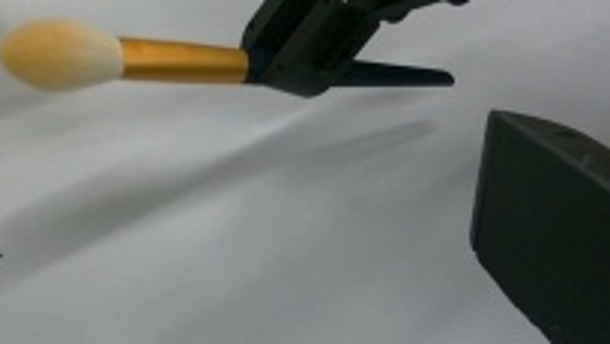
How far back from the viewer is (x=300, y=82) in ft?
0.73

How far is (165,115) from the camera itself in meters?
0.26

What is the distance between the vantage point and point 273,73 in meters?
0.22

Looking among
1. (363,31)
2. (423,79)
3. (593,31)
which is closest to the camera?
(363,31)

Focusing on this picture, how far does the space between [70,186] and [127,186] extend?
0.067ft

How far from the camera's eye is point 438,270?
0.796ft

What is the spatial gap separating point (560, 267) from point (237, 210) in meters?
0.16

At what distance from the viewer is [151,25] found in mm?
298

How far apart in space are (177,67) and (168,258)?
0.06 meters

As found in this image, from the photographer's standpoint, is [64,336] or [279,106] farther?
[279,106]

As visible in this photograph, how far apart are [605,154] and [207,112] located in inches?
7.67

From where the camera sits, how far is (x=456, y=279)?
0.794ft

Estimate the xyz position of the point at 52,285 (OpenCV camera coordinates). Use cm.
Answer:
(-8.0, 3.6, 19.9)

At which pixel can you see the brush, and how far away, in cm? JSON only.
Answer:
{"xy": [151, 58], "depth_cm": 20.0}

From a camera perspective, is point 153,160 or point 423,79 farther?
point 423,79

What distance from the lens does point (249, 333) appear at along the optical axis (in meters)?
0.21

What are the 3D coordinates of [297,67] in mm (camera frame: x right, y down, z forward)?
(-3, -35, 217)

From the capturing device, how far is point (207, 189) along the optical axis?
24.0 cm
